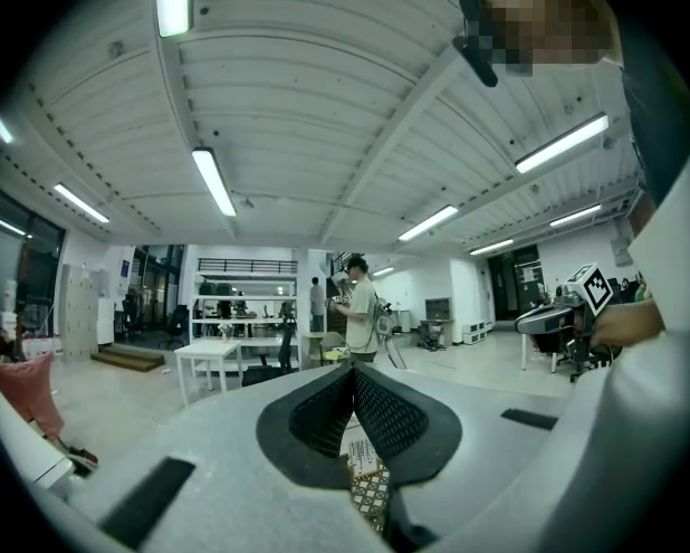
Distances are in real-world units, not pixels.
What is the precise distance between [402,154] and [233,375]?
415.2cm

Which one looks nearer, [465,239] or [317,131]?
[317,131]

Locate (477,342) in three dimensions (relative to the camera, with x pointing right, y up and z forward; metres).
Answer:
(3.572, -1.774, 3.689)

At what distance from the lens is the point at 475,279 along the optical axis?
14.682 ft

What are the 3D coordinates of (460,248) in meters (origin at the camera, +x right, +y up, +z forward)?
(3.440, 0.850, 4.439)

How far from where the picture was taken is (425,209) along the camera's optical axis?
2817mm

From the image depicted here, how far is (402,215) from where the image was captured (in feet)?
9.957

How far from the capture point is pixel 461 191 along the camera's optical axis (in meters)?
2.228

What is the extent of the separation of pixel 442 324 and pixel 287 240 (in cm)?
435.7

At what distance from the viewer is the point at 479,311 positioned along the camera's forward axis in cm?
434.8

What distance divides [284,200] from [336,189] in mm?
771

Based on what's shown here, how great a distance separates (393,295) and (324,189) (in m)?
4.511

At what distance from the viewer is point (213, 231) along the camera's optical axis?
3.098 meters

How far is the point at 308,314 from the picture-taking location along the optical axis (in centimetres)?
349.0

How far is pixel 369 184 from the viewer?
2.215 metres

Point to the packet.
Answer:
[365, 451]

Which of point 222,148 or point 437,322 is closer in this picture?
point 222,148

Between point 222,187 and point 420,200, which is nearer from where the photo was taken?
point 222,187
